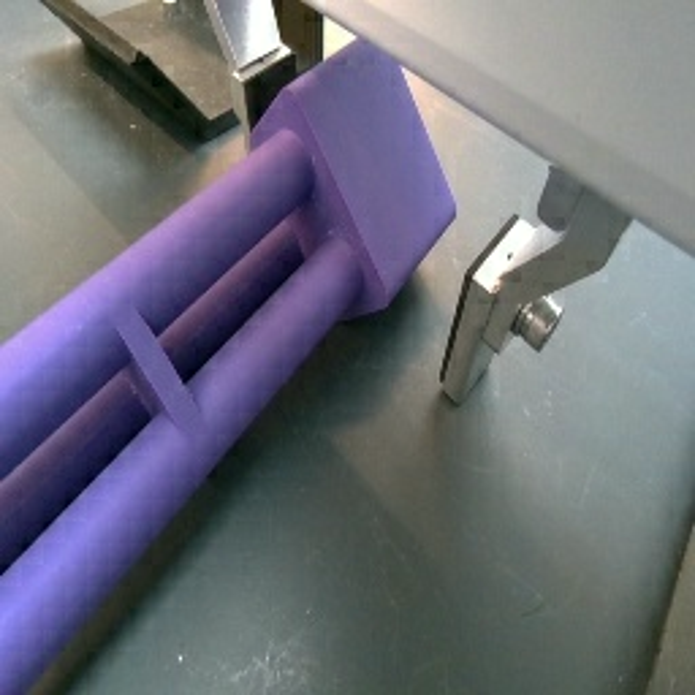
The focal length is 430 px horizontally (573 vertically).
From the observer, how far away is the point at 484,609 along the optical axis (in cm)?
9.9

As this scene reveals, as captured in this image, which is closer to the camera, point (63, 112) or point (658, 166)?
point (658, 166)

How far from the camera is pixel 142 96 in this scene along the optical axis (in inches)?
8.54

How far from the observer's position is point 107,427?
9.9cm

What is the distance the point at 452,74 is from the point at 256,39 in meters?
0.110

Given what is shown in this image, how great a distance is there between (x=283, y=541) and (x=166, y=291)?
0.175 ft

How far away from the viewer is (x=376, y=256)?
119mm

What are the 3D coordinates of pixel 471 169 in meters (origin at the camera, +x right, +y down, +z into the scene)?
(0.060, -0.061, 0.194)

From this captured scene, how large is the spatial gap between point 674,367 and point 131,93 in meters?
0.254

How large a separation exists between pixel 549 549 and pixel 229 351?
0.292ft

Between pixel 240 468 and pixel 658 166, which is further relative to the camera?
pixel 240 468

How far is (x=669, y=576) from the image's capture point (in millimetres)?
105

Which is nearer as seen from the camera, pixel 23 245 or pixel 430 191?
pixel 430 191

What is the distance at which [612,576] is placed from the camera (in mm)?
104

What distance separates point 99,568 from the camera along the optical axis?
82 mm

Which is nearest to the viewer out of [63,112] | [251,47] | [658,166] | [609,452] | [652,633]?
[658,166]

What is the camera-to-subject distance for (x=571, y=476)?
11.8 cm

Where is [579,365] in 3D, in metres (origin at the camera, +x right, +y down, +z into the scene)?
(0.079, 0.004, 0.138)

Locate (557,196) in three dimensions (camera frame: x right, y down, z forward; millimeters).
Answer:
(49, -25, 94)

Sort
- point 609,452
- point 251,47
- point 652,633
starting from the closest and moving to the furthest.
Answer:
1. point 652,633
2. point 609,452
3. point 251,47

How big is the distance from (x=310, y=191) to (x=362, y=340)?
0.041 m

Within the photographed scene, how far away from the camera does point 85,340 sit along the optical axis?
0.272 feet

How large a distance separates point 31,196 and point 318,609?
169 millimetres
